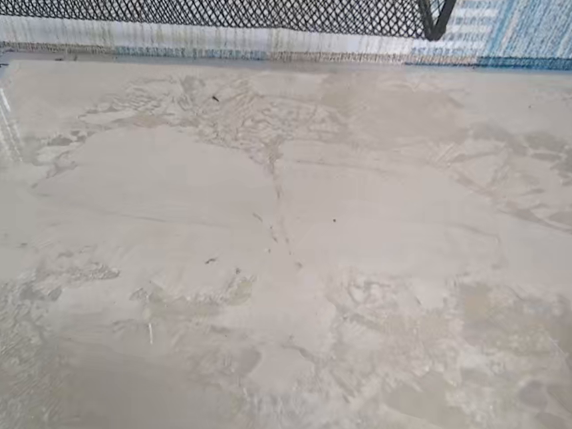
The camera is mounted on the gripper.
What's the depth of the surface at (352, 269) in this frame? Report lengths in centimeters. No need to be exact.
28
Nearer to camera: the surface at (293, 232), or the surface at (382, 412)?
surface at (382, 412)
In this picture, how far from the camera is the surface at (30, 213)? Report lengths in centimeters. No need to be exact.
28
How far is the surface at (30, 213) to the surface at (382, 412)? Report lengths in centimeters. No need to be exact.
25
Looking at this photo, what's the depth of the surface at (513, 149)? Report lengths in centimeters. No need to be exact.
38
